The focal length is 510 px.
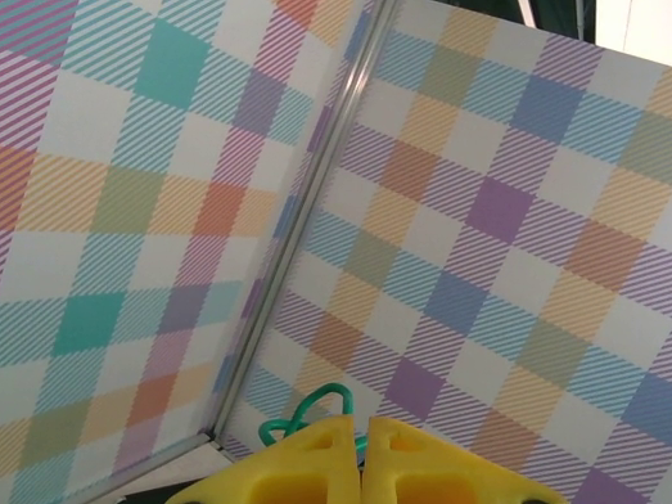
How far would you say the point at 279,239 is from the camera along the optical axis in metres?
0.982

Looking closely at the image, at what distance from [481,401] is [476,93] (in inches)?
20.69

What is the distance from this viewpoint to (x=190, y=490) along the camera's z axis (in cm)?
6.7

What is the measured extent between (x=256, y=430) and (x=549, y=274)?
66.5 centimetres

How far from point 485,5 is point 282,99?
4.135 m

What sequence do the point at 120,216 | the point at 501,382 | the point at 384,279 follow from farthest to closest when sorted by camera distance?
the point at 384,279
the point at 501,382
the point at 120,216

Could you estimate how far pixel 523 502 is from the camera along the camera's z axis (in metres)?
0.062

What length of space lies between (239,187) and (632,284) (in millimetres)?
630

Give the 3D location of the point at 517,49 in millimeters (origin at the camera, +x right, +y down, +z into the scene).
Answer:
(296, -331, 811)

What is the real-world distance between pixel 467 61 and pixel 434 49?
0.206 feet

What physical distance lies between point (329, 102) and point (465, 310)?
44.6 cm

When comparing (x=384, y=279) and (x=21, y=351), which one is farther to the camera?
(x=384, y=279)

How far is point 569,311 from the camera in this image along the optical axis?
78.7 cm

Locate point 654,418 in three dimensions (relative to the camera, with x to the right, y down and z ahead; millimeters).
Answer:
(482, 252, 736)

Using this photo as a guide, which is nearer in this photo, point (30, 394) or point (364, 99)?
point (30, 394)

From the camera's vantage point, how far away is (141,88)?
0.591 meters

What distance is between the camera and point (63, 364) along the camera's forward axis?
0.677 meters

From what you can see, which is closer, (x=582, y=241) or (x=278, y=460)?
(x=278, y=460)

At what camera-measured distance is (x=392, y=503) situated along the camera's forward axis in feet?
0.208

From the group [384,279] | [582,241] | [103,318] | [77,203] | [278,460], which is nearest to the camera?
[278,460]

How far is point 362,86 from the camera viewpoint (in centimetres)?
92.0

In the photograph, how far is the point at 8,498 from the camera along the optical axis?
697 mm

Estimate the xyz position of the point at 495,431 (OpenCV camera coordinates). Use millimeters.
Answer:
(271, 305, 842)
